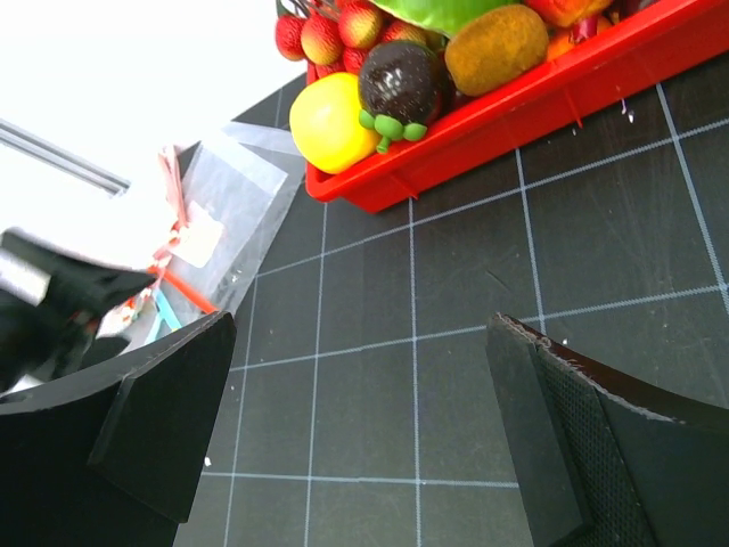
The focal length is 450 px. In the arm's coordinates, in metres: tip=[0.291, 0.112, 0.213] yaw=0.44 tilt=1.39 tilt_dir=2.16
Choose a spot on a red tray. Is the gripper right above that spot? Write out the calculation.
Red tray: at (674, 34)
Spot straight below the gripper: (548, 409)
Offset right in the picture: about 0.129 m
Offset up in the picture: about 0.201 m
Picture right, in the arm's axes = (cos(yaw), sin(yaw)) = (cos(0.44), sin(0.44)) = (0.905, 0.426)
Picture up, in the arm's axes = (-sin(yaw), cos(yaw)) = (-0.426, 0.905)
Move = offset right * picture right + offset up * picture up = 0.129 * (0.905, 0.426) + 0.201 * (-0.426, 0.905) = (0.031, 0.237) m
Goal = tip + move = (0.291, 0.112) + (0.031, 0.237) = (0.322, 0.349) m
Distance to move = sqrt(0.031^2 + 0.237^2) = 0.239 m
Lined up (within 0.02 m)? 0.239 >= 0.02, so no
